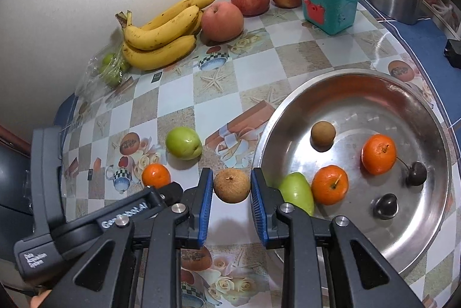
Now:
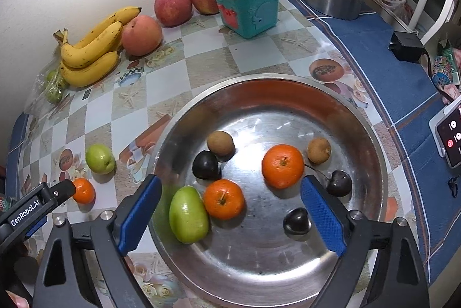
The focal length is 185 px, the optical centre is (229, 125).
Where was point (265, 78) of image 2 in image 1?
[362, 73]
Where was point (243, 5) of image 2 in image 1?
[333, 3]
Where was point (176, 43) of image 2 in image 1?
[260, 32]
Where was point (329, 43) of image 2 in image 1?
[400, 46]
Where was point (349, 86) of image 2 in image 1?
[419, 88]
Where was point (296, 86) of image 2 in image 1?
[385, 83]
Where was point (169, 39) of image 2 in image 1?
[251, 28]
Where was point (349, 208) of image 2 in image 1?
[421, 197]
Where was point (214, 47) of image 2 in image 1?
[302, 39]
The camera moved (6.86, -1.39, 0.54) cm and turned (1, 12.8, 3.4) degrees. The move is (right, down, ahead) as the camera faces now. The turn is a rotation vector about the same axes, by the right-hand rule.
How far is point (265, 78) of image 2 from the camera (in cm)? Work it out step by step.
Same point in image 1: (362, 73)
Lens distortion: too large to triangulate
Depth ≈ 18.7 cm
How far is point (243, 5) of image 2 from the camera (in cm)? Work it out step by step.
Same point in image 1: (333, 3)
Lens distortion: too large to triangulate
Depth ≈ 20.1 cm
